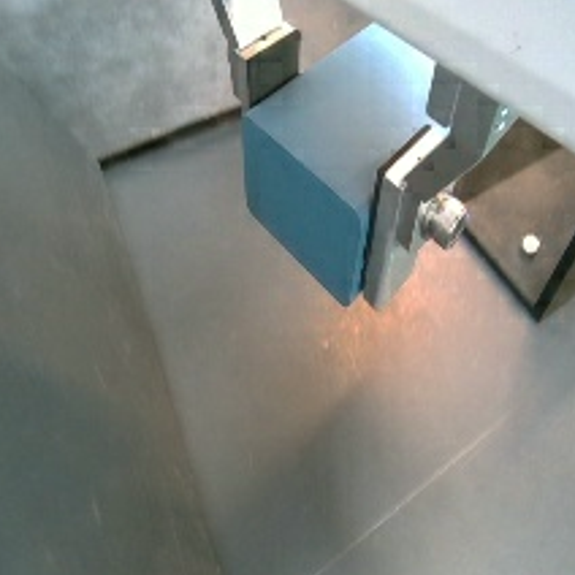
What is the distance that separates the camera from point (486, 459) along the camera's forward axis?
210mm

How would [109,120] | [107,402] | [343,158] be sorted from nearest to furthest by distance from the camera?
[343,158], [107,402], [109,120]

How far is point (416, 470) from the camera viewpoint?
20.7 centimetres

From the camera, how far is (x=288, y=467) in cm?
20.8

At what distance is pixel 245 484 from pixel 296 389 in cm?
4.7

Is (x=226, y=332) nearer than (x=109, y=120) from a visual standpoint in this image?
Yes

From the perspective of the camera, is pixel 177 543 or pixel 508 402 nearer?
pixel 177 543

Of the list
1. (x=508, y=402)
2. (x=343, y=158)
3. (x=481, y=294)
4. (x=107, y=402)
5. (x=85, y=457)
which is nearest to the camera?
(x=343, y=158)

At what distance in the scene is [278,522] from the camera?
0.195 metres

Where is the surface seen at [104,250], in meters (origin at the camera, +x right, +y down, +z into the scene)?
(-0.106, -0.016, 0.248)

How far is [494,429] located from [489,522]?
0.124ft

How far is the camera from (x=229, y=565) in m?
0.186

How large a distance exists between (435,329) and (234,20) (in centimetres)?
17.7

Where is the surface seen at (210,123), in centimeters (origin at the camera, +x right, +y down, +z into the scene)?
(-6.1, -9.8, 34.3)

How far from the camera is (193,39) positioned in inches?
12.82

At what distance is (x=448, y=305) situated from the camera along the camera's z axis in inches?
10.13

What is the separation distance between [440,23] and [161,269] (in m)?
0.228

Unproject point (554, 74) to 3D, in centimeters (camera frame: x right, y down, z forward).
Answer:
(3.7, -2.2, 5.8)

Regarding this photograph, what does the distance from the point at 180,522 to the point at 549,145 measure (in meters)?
0.320

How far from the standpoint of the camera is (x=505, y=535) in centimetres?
19.2

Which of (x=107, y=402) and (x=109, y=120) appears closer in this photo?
(x=107, y=402)

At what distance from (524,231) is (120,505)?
266mm

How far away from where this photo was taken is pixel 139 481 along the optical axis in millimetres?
174
